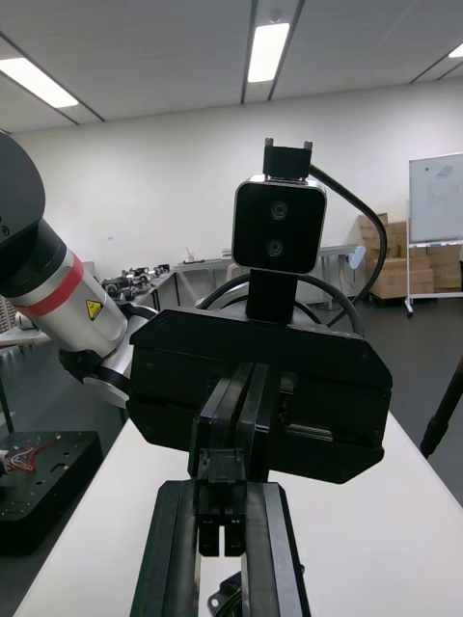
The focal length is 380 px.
From the camera's viewpoint, is the point at (334, 242) closer in than the point at (149, 75)? No
I want to know how far the point at (423, 72) is from the point at (355, 258). Answer in centimetres. 217 centimetres
Tell which is farther away: the point at (423, 72) or the point at (137, 36). The point at (423, 72), I'd say.
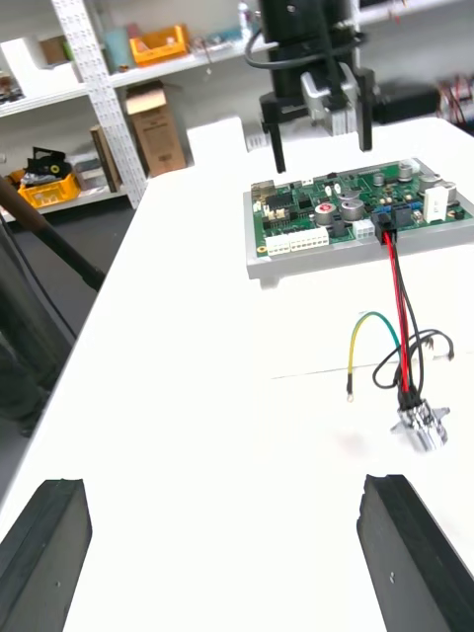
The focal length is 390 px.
From the camera's viewpoint, is the point at (276, 73) closer in than the point at (235, 574)? No
I want to know how far the point at (235, 574) is from the point at (158, 527). Answer in centimetres. 8 centimetres
Tell which is farther away: the point at (158, 527) or the point at (166, 158). The point at (166, 158), I'd say.
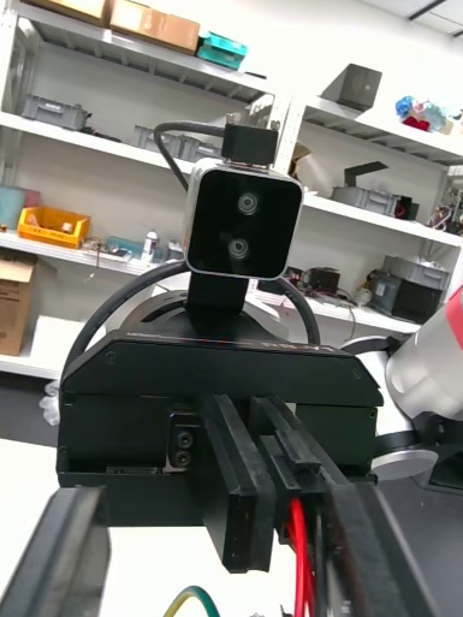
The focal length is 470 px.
From the camera's viewpoint, is the point at (227, 201) closer in than the point at (456, 17)? Yes
I want to know how far the point at (168, 114) is from the point at (456, 17). Answer in centimetres. 190 centimetres
